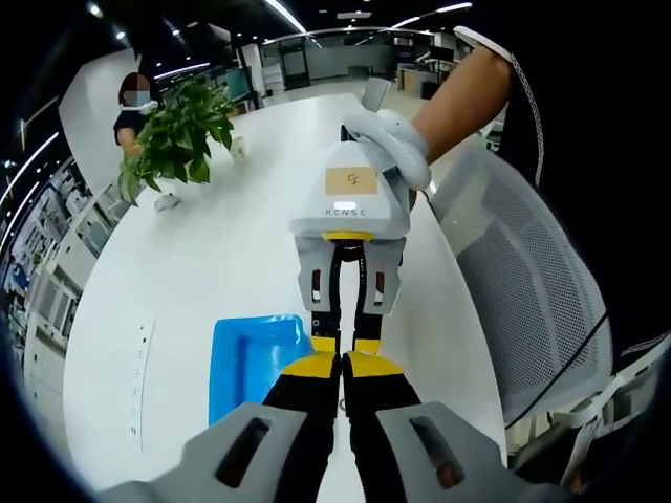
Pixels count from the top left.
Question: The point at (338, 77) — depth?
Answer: That's 4843 millimetres.

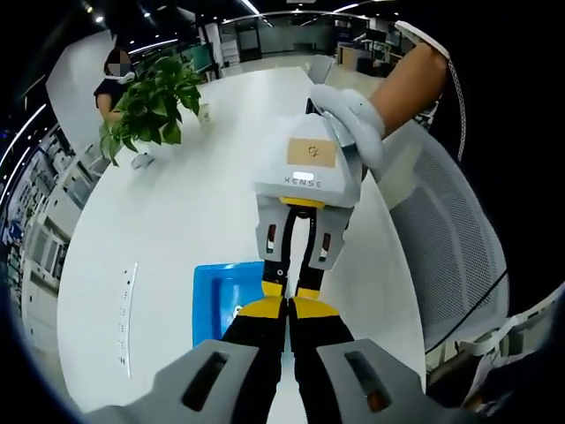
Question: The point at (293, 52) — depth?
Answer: That's 4475 millimetres.

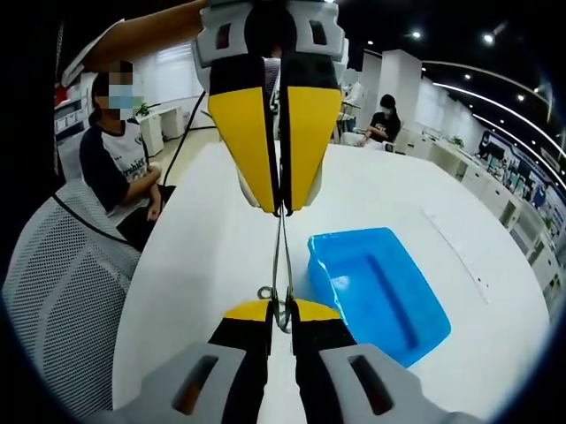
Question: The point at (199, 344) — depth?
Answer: That's 53 millimetres.

